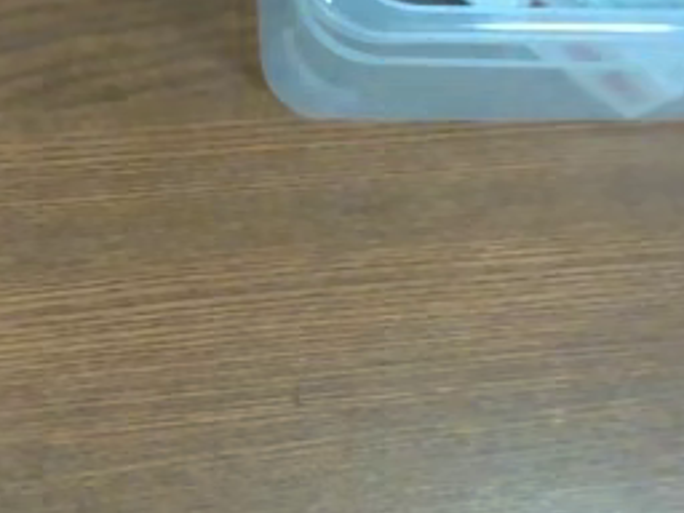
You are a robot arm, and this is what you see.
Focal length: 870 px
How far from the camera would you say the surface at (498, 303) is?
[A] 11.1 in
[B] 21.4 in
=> A
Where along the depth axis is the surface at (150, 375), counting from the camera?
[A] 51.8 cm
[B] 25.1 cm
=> B
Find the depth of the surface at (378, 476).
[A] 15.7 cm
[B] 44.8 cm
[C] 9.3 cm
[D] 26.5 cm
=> D
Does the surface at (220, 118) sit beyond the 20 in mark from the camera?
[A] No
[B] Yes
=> A
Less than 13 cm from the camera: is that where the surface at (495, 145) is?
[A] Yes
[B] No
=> B
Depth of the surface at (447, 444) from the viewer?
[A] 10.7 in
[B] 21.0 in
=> A
